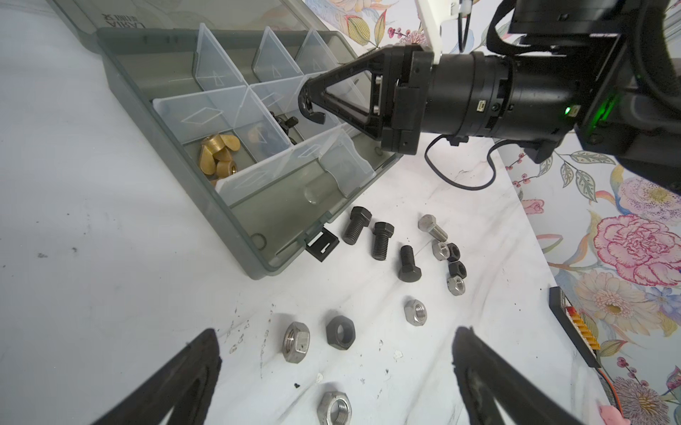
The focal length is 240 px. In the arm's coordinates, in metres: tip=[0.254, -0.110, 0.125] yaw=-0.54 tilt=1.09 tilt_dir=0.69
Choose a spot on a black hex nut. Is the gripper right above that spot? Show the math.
Black hex nut: at (455, 254)
Spot straight below the gripper: (249, 350)
Error right in the image: about 0.293 m
Error up in the image: about 0.121 m
Image right, in the arm's axes = (cos(yaw), sin(yaw)) = (cos(-0.54), sin(-0.54)) = (0.858, -0.514)
Image up, in the arm's axes = (-sin(yaw), cos(yaw)) = (0.514, 0.858)
Move = error right * image right + error up * image up = 0.293 * (0.858, -0.514) + 0.121 * (0.514, 0.858) = (0.314, -0.047) m
Goal = tip + move = (0.254, -0.110) + (0.314, -0.047) = (0.568, -0.157) m
Length of the move = sqrt(0.314^2 + (-0.047)^2) = 0.317 m
Lined up (within 0.02 m)? 0.317 >= 0.02, so no
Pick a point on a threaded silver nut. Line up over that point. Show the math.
Threaded silver nut: at (415, 309)
Spot straight below the gripper: (249, 350)
Error right in the image: about 0.178 m
Error up in the image: about 0.038 m
Image right, in the arm's axes = (cos(yaw), sin(yaw)) = (cos(-0.54), sin(-0.54)) = (0.858, -0.514)
Image up, in the arm's axes = (-sin(yaw), cos(yaw)) = (0.514, 0.858)
Move = error right * image right + error up * image up = 0.178 * (0.858, -0.514) + 0.038 * (0.514, 0.858) = (0.172, -0.059) m
Goal = tip + move = (0.254, -0.110) + (0.172, -0.059) = (0.426, -0.169) m
Length of the move = sqrt(0.172^2 + (-0.059)^2) = 0.182 m
Lined up before the move (within 0.02 m)? 0.182 >= 0.02, so no
